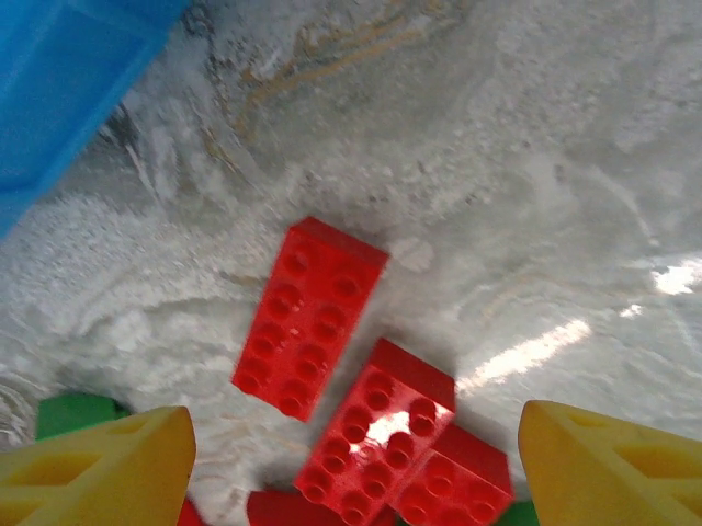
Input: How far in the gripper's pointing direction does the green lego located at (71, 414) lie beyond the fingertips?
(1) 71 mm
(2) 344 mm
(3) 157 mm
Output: 1
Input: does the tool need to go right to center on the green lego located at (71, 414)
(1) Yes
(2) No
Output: 2
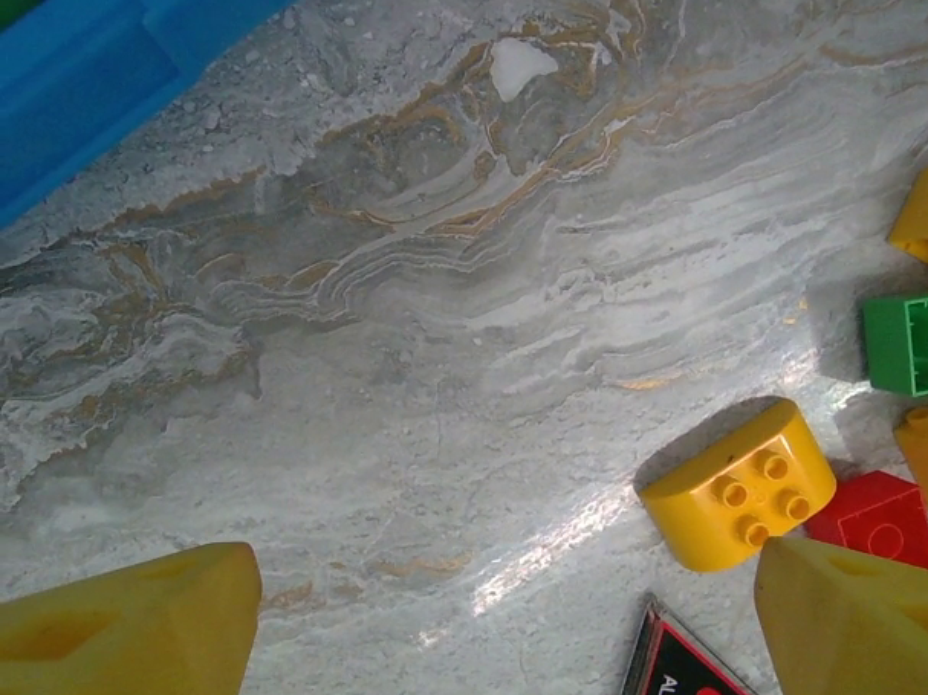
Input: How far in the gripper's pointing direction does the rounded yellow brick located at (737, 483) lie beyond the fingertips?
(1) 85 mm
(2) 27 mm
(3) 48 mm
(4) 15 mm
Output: 1
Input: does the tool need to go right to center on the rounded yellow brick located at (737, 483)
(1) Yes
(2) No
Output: 1
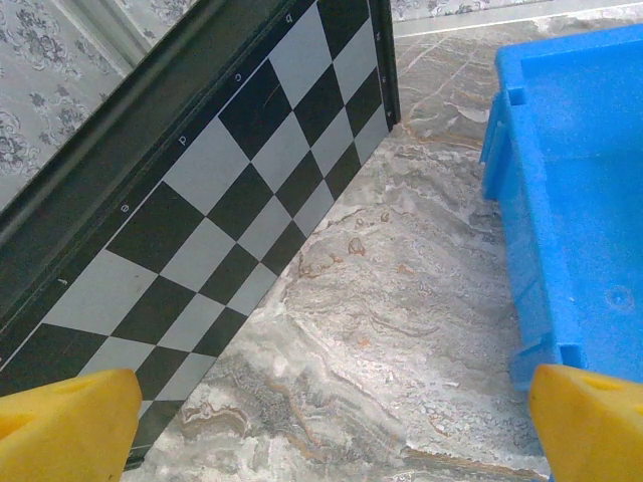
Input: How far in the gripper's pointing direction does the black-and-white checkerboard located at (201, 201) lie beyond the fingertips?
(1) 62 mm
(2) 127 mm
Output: 2
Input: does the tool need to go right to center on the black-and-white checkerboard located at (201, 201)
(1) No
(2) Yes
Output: 1
